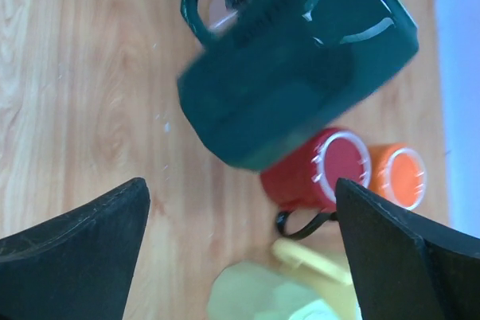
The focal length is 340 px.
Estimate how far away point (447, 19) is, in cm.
61.2
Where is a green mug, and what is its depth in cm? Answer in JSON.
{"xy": [318, 41], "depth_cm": 15.3}
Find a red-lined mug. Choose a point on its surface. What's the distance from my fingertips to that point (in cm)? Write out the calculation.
Where the fingertips would meet: pixel (230, 189), depth ≈ 14.9 cm
Red-lined mug: pixel (330, 158), depth ≈ 32.2 cm
Ahead = object depth − fingertip depth = 32.2 − 14.9 = 17.3 cm
Right of the fingertips ≈ 8.7 cm
Down from the fingertips ≈ -0.8 cm
Straight-line distance = √(ahead² + right² + down²) = √(17.3² + 8.7² + (-0.8)²) = 19.4 cm
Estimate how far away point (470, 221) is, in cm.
57.0
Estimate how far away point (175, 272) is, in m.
0.322
